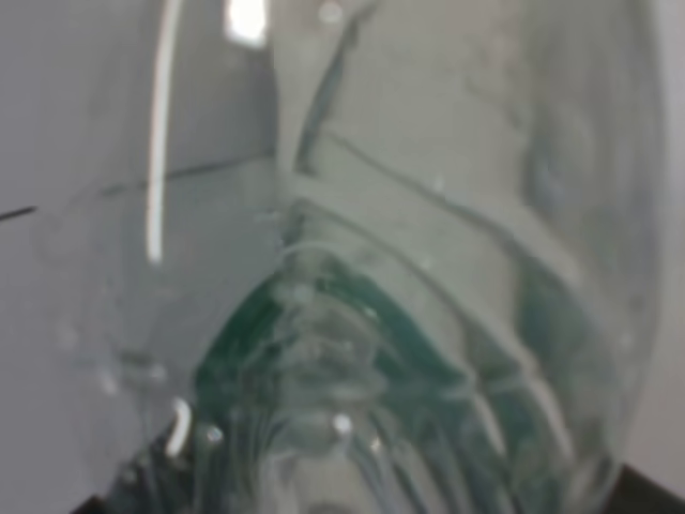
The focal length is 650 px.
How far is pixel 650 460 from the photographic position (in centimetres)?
24.9

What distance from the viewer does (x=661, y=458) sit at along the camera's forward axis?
244mm

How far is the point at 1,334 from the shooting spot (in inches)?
12.94
